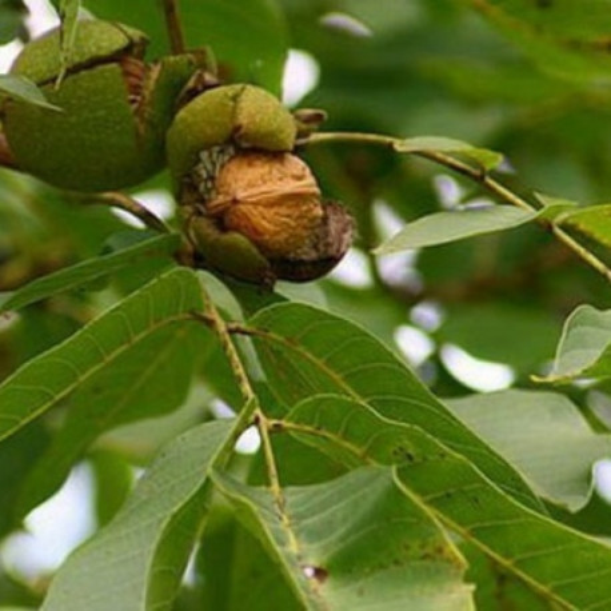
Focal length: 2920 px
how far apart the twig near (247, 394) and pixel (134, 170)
Straight line: 9.5 centimeters.
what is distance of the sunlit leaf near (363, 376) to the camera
The depth is 73.3 centimeters.
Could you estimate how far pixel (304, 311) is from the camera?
About 73.4 centimeters.
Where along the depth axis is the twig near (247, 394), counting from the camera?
It's about 70.6 centimeters away.
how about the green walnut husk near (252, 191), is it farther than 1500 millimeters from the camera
no
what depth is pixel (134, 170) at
Approximately 77.5 centimeters.
